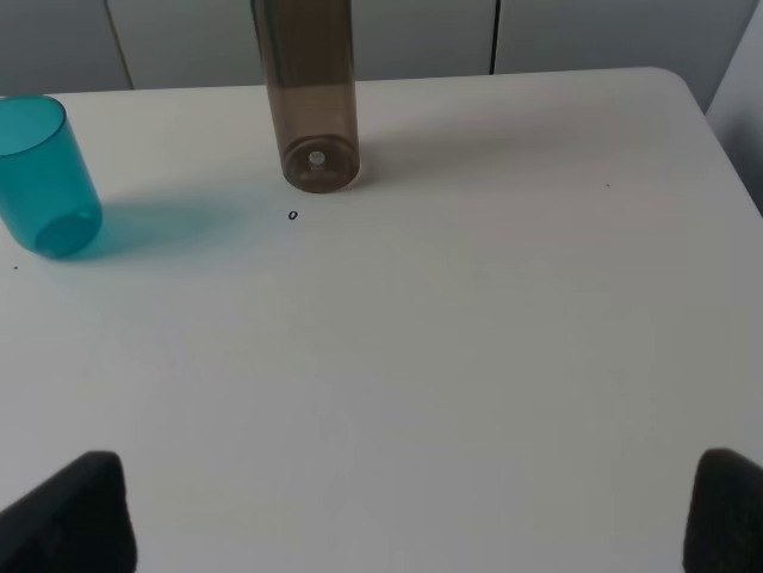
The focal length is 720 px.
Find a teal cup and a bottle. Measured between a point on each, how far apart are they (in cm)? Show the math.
Teal cup: pixel (51, 214), depth: about 48.8 cm
Bottle: pixel (303, 35), depth: about 46.9 cm
Gap in the image plane: about 20.3 cm
Depth gap = 48.8 - 46.9 = 1.9 cm
Distance = sqrt(gap in the image plane^2 + depth gap^2) = sqrt(20.3^2 + 1.9^2) = 20.4 cm
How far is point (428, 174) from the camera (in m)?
0.578
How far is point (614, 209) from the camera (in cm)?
54.9
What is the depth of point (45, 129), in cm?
51.0
